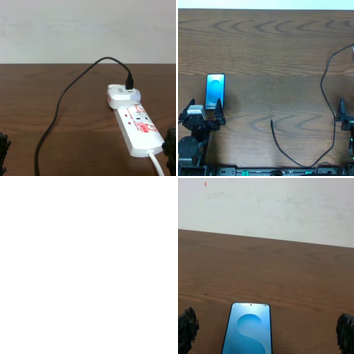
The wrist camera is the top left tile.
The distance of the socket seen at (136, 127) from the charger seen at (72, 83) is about 0.23 m.
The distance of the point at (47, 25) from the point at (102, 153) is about 0.46 m.
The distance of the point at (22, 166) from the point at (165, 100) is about 0.37 m.
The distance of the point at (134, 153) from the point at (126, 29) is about 0.45 m.
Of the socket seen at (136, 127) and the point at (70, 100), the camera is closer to the socket seen at (136, 127).
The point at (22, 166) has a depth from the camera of 0.25 m.
